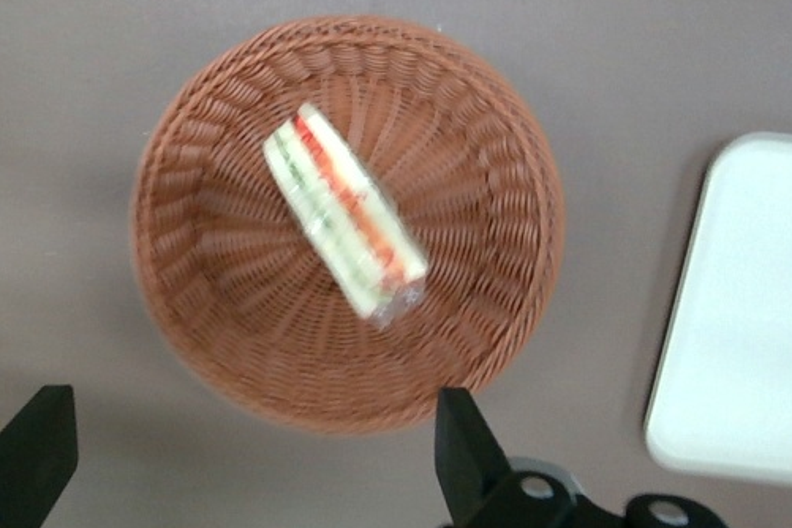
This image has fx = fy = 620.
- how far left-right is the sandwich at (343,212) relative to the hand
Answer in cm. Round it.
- 4 centimetres right, roughly.
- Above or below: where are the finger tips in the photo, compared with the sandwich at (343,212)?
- The finger tips appear below the sandwich at (343,212) in the photo.
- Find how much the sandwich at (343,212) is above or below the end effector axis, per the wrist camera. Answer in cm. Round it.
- Jog 1 centimetre up.
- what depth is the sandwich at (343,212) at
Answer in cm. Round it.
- 37 centimetres or so.
